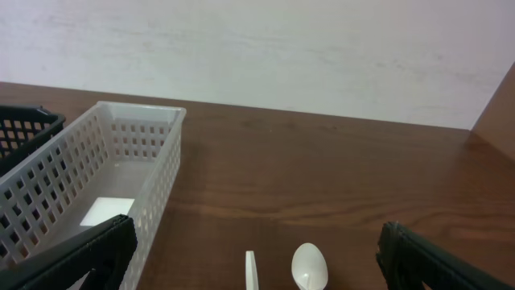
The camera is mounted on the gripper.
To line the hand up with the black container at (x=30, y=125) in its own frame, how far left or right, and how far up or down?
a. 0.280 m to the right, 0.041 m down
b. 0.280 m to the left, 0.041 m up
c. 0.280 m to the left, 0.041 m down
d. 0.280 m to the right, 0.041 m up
c. 0.280 m to the left, 0.041 m down

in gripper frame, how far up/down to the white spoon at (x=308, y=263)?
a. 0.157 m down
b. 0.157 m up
a. 0.157 m down

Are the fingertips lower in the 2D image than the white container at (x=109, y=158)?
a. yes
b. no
a. yes

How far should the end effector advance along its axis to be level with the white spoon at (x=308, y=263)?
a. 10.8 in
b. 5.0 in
b. 5.0 in

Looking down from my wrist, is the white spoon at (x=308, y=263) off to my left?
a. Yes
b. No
b. No

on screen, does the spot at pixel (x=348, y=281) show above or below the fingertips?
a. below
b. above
a. below

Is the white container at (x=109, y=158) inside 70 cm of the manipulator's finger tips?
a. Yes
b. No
a. Yes

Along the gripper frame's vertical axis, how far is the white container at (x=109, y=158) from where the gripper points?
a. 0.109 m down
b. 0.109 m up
a. 0.109 m down

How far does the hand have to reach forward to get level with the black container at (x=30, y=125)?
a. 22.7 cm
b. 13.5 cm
a. 22.7 cm

